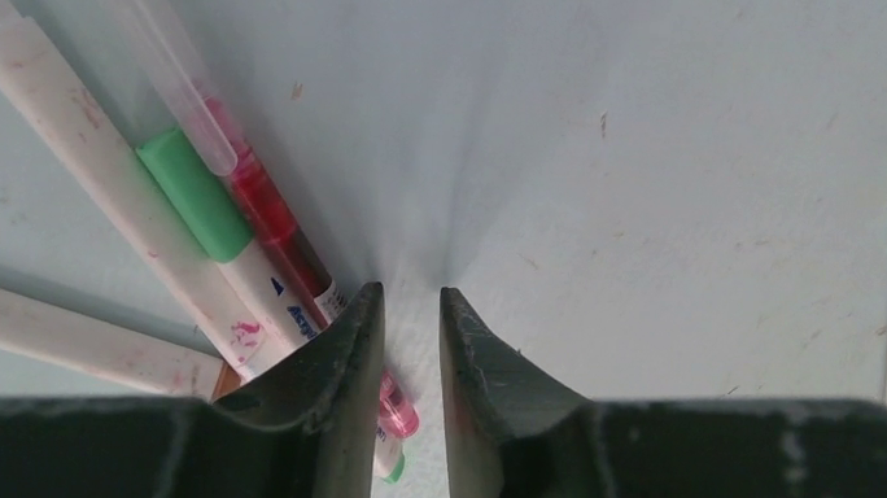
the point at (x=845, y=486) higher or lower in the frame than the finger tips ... lower
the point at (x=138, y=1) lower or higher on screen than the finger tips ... higher
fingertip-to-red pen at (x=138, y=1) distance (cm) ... 9.1
